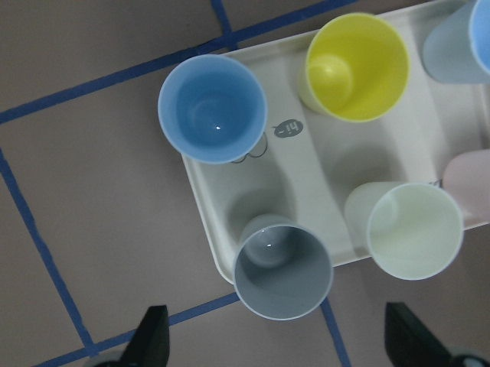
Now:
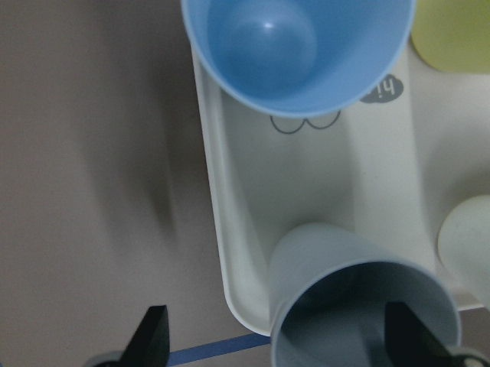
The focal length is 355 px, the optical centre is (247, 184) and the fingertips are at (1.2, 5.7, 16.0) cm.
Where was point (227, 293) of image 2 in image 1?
[217, 264]
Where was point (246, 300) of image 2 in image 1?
[229, 267]
